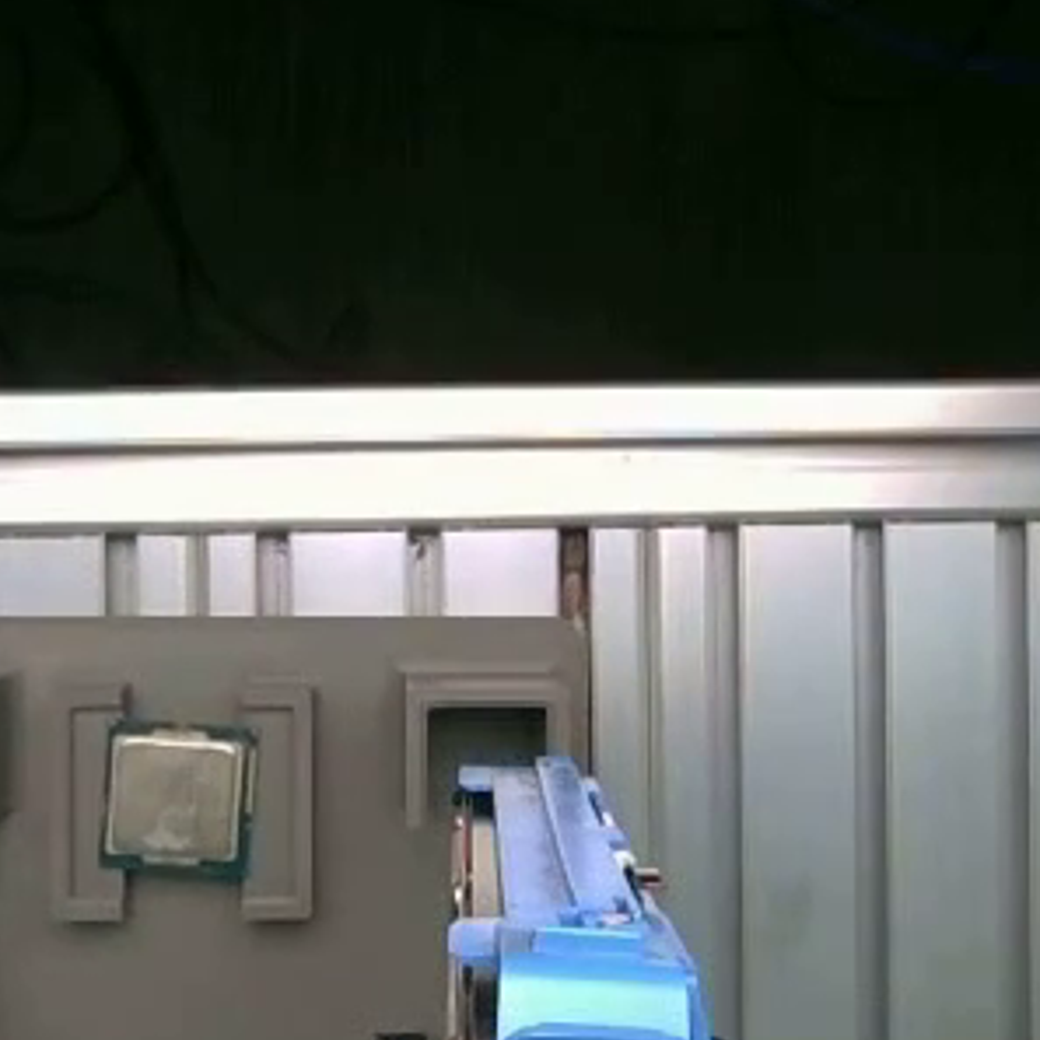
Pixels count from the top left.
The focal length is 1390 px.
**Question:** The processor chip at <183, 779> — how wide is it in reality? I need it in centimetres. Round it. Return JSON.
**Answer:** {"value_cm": 3}

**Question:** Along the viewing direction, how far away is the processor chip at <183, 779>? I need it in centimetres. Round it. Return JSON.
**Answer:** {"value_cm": 34}

